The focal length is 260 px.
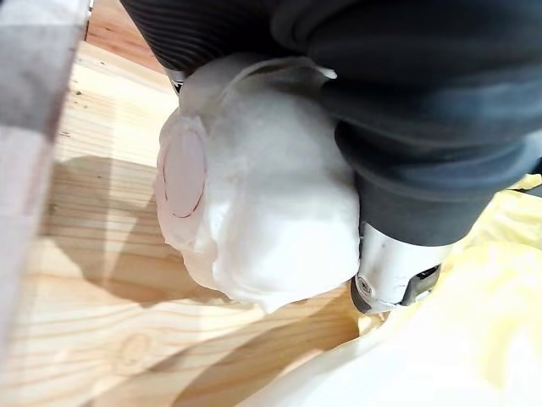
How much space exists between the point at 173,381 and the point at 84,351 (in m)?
0.038

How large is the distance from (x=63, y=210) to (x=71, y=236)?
1.4 centimetres

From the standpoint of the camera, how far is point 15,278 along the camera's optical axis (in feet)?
0.332

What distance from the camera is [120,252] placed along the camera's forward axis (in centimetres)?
12.6

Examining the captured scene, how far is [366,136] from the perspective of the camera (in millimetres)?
61

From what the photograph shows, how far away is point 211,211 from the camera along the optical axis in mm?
73

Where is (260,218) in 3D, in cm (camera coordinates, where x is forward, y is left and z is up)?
(7.1, 0.5, -0.2)

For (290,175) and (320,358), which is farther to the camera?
(320,358)

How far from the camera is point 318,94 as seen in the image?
73 millimetres

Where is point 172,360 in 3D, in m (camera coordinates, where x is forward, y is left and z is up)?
(0.116, 0.048, -0.067)

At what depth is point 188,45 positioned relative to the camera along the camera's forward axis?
7.5 cm

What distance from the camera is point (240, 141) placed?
7.0 centimetres

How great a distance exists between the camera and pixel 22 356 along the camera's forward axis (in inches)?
3.63

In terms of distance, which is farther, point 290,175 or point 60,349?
point 60,349

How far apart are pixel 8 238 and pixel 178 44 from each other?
0.349ft

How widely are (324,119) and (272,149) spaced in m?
0.017

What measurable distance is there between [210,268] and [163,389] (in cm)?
7.3

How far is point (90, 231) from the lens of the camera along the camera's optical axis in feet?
0.407

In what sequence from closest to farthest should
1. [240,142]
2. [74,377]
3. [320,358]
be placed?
[240,142] < [74,377] < [320,358]

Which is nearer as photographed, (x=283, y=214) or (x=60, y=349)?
(x=283, y=214)

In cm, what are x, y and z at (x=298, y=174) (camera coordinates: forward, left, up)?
(7.2, -0.6, 1.0)

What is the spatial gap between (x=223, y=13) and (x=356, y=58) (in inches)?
1.48

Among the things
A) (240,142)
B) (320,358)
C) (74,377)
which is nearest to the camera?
(240,142)
